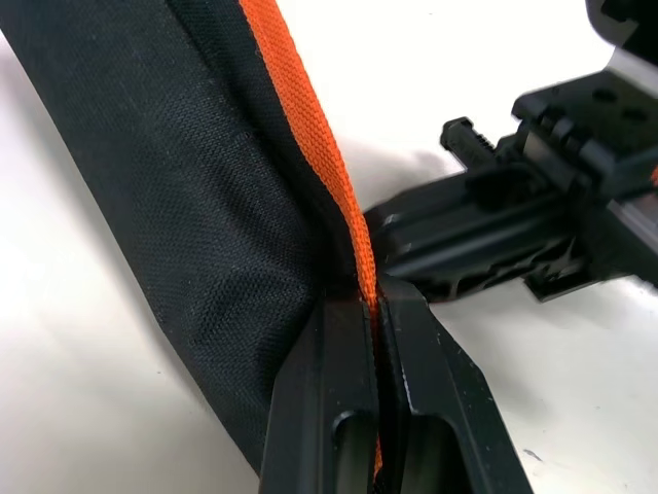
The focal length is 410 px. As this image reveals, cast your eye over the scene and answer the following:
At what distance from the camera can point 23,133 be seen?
13.5 cm

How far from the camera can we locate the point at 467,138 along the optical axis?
0.142 m

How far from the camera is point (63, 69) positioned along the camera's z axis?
11.1 centimetres

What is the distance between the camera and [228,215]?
94 millimetres

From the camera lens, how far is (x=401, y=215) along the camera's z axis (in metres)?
0.105

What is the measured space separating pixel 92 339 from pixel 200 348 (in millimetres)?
38

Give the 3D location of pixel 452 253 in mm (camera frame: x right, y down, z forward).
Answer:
(31, 2, 100)

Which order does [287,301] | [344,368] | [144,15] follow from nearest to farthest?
[344,368] < [287,301] < [144,15]

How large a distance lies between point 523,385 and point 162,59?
140 mm

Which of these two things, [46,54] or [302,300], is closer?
[302,300]

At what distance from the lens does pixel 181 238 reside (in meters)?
0.094

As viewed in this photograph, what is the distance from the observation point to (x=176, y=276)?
9.3 cm

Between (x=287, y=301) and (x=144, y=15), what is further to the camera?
(x=144, y=15)

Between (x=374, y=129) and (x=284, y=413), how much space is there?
0.487 feet

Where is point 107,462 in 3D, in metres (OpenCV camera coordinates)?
(-0.050, 0.049, 0.091)

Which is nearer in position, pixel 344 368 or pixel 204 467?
pixel 344 368

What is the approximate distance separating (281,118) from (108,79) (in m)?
0.048

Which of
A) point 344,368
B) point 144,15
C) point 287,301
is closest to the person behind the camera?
point 344,368

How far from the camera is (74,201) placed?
0.410 feet

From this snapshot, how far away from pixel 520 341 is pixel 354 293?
0.259 feet

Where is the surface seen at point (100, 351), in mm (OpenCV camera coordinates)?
(-59, 27, 103)

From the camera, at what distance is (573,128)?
10.1 cm

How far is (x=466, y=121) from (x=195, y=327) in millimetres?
119
